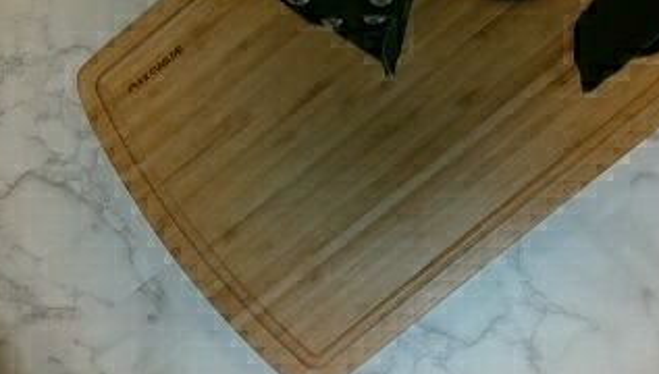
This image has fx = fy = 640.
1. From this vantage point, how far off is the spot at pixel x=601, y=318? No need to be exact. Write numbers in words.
four hundred eighteen millimetres
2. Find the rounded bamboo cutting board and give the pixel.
x=352, y=188
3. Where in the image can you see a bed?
not in view
